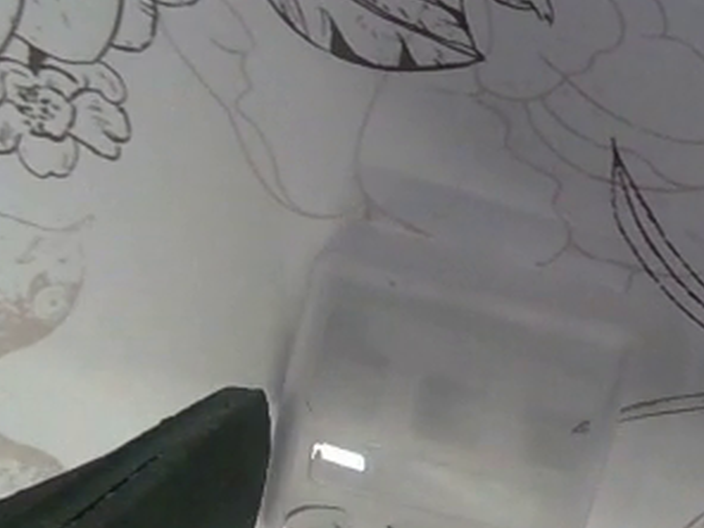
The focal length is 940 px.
<question>How far off is the spot at pixel 103,412 from whoever took this picture? Answer in a sentence.</question>
<answer>The camera depth at the spot at pixel 103,412 is 17.0 cm.</answer>
<question>From where this photo was taken, how far away is the spot at pixel 41,386? Answer in a sentence.</question>
<answer>From where the picture was taken, the spot at pixel 41,386 is about 17.1 cm away.</answer>
<question>From the viewpoint of this shot, is the spot at pixel 93,103 under 9 cm away? True or false?</question>
<answer>false</answer>
